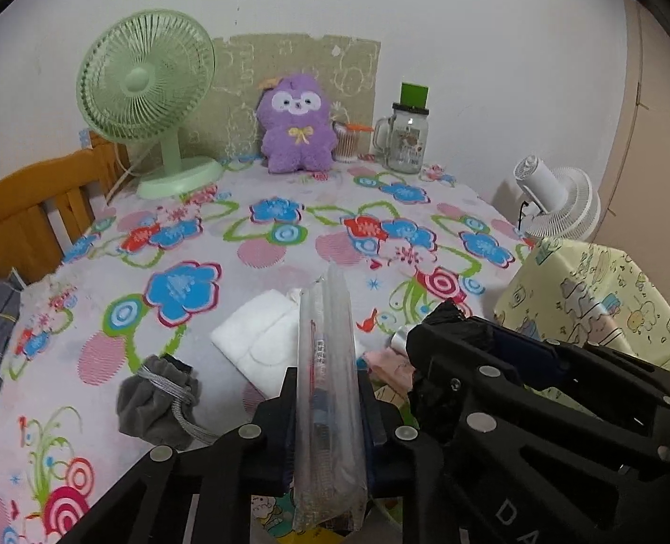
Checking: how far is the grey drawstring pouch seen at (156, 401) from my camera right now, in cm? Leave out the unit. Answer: 13.3
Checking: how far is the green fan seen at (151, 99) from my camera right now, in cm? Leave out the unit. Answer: 29.0
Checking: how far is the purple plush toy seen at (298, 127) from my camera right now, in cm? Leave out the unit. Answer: 46.7
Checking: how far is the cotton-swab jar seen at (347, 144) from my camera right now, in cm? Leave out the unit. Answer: 55.1
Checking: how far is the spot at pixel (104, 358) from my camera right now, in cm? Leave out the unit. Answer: 18.0
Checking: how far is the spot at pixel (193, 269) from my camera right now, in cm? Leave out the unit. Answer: 27.5
